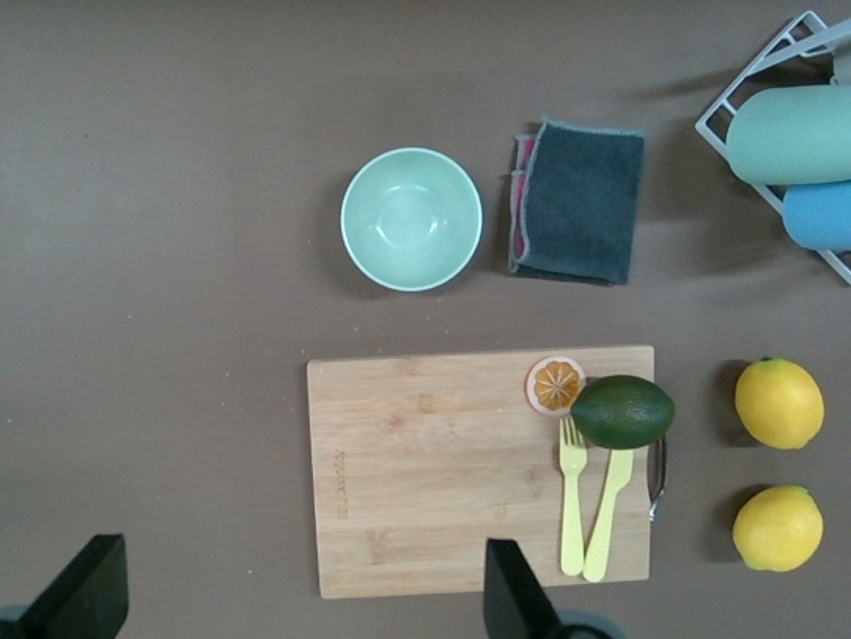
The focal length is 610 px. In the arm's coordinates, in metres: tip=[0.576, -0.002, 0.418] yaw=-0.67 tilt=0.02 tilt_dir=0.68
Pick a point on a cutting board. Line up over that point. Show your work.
Cutting board: pixel (458, 471)
Going straight down, the gripper lands at: (334, 351)
Error right in the picture ≈ 0.117 m
Error up in the picture ≈ -0.118 m
Picture right, in the arm's axes = (cos(yaw), sin(yaw)) = (cos(-0.67), sin(-0.67)) = (0.784, -0.621)
Picture up, in the arm's axes = (-sin(yaw), cos(yaw)) = (0.621, 0.784)
Move = error right * picture right + error up * picture up = 0.117 * (0.784, -0.621) + (-0.118) * (0.621, 0.784) = (0.018, -0.165) m
New position = tip + move = (0.576, -0.002) + (0.018, -0.165) = (0.594, -0.167) m
Length of the move = sqrt(0.018^2 + (-0.165)^2) = 0.166 m
Lined up before moving (within 0.02 m)? 0.166 >= 0.02, so no
